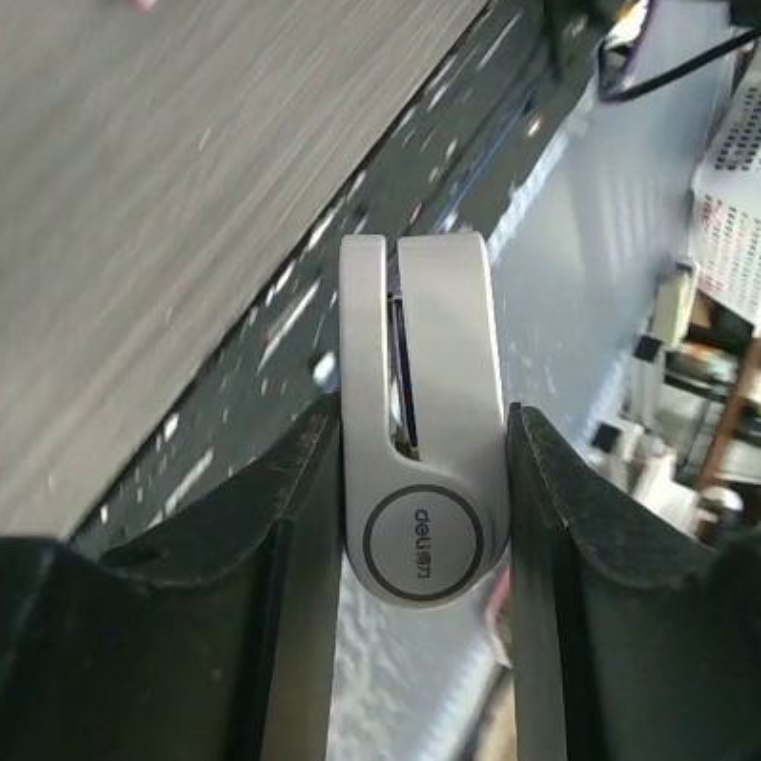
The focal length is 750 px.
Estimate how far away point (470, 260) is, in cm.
13.5
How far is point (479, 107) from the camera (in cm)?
34.9
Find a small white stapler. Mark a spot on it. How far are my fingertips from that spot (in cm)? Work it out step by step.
Where the fingertips would meet: pixel (422, 410), depth ≈ 14.9 cm
Small white stapler: pixel (422, 409), depth ≈ 12.8 cm
Forward = object depth - fingertip depth = 12.8 - 14.9 = -2.1 cm
Right of the fingertips ≈ 0.0 cm
Down from the fingertips ≈ -0.3 cm
Straight-line distance = sqrt(forward^2 + right^2 + down^2) = sqrt((-2.1)^2 + 0.0^2 + (-0.3)^2) = 2.1 cm
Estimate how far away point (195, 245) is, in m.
0.226
